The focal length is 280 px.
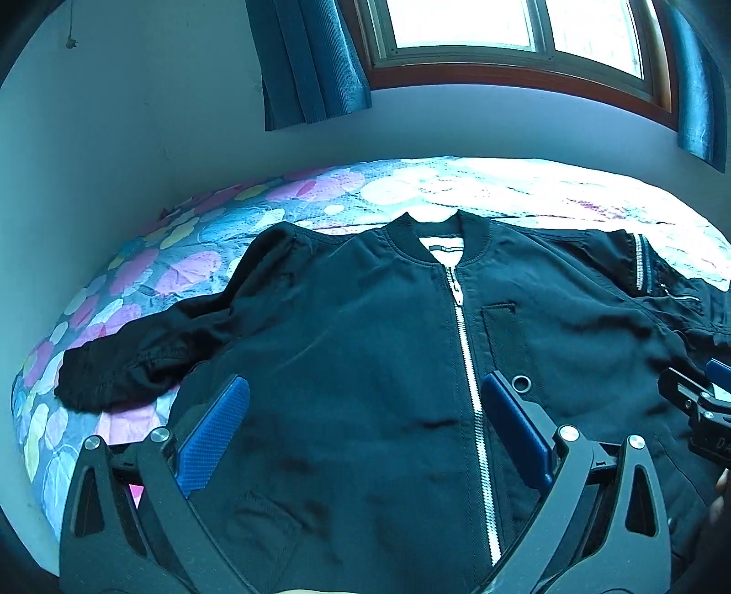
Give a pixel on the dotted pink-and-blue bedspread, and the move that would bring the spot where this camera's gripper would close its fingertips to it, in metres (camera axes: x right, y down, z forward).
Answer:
[151, 270], offset (-0.466, -0.095, 0.351)

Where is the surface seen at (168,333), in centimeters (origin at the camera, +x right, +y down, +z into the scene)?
(-23.6, 4.2, 27.6)

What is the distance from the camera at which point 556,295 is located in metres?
0.25

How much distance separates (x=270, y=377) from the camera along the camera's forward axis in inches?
9.31

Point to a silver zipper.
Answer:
[465, 347]

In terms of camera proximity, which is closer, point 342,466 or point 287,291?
point 342,466

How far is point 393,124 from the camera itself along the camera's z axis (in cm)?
71.5

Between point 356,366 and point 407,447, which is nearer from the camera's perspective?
point 407,447

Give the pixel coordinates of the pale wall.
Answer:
(136,136)

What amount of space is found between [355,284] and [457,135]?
0.65 m

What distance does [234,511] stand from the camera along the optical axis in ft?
0.45

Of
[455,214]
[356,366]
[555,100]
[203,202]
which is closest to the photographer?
[356,366]

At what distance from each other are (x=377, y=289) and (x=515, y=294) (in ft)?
0.49

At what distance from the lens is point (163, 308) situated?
36.3 centimetres

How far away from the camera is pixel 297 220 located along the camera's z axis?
0.49m

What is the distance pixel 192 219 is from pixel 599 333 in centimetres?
89.6

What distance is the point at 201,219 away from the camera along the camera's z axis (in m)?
0.65

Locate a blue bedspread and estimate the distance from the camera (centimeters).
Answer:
(192, 255), 48.2 centimeters

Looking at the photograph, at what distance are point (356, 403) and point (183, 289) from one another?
1.165ft

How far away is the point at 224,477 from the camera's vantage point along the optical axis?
0.16 meters

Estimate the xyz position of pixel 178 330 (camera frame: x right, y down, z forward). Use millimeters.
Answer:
(-217, 37, 274)

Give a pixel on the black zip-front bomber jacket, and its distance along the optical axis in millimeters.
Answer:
(365, 357), 245 millimeters
